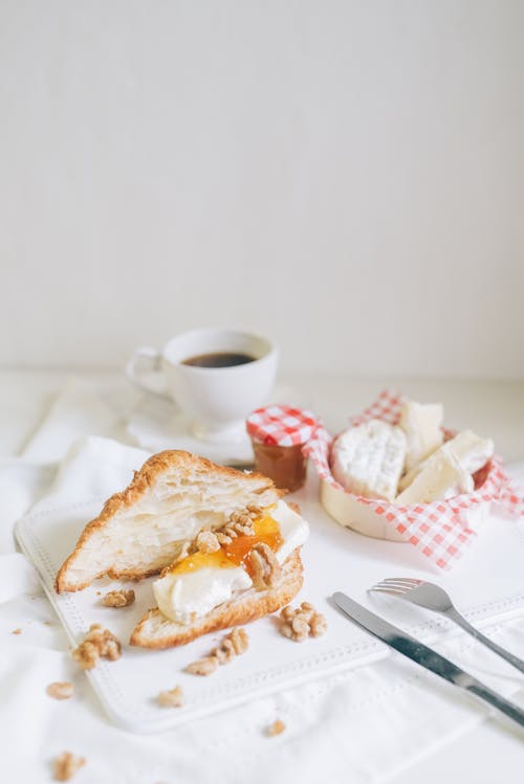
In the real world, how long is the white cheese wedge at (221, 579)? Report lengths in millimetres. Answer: Roughly 100 millimetres.
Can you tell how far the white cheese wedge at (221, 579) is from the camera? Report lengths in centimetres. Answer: The camera is 74.2 centimetres from the white cheese wedge at (221, 579).
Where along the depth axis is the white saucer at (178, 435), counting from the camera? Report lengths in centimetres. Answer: 96.0 centimetres.
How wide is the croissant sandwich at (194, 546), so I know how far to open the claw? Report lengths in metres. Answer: About 0.141 metres, judging by the image.
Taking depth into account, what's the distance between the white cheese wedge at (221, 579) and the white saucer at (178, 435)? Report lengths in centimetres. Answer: It comes to 23.5 centimetres.
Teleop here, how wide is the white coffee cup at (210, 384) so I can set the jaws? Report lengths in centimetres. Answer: 8.2 centimetres
